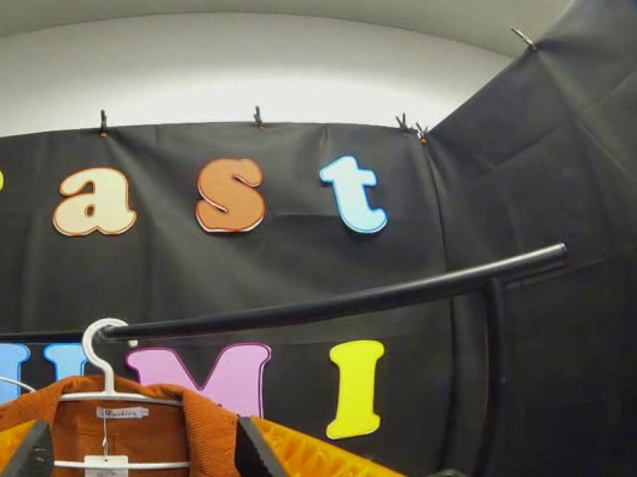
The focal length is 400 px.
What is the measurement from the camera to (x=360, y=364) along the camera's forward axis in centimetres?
97.8

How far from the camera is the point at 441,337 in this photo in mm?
1091

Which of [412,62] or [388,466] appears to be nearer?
[388,466]

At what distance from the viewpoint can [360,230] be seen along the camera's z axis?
1.159m

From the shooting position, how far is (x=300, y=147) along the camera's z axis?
48.62 inches

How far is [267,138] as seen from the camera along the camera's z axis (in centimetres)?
120.7

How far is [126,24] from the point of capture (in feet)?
5.865

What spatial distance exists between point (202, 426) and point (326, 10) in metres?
2.728

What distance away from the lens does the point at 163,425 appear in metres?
0.359

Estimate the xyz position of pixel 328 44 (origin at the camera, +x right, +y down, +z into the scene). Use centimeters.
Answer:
(19.4, -134.5, 217.7)

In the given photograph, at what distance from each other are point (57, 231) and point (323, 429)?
0.925m

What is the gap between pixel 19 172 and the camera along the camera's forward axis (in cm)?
85.9

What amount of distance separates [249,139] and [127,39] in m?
1.331

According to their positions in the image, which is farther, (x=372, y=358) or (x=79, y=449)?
(x=372, y=358)

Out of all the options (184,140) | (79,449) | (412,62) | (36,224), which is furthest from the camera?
(412,62)

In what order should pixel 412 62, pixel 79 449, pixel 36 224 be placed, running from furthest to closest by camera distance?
pixel 412 62, pixel 36 224, pixel 79 449

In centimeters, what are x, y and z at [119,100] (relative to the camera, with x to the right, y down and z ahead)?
(-86.8, -75.4, 151.8)

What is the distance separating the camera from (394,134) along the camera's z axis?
1448 mm

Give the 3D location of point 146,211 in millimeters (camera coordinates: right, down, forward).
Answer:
(-457, -84, 957)

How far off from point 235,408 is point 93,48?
2.093m

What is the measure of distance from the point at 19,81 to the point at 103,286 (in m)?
1.530

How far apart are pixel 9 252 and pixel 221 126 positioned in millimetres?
793

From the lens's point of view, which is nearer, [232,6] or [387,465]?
[387,465]
